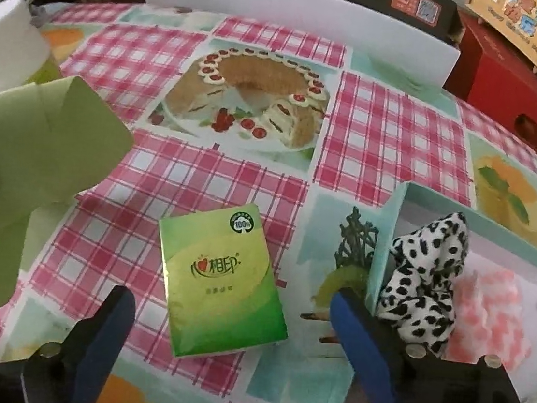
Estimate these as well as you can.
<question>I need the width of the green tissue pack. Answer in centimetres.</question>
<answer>4.4 cm or so.</answer>
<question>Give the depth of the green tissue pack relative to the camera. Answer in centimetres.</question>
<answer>I'd estimate 11.4 cm.</answer>
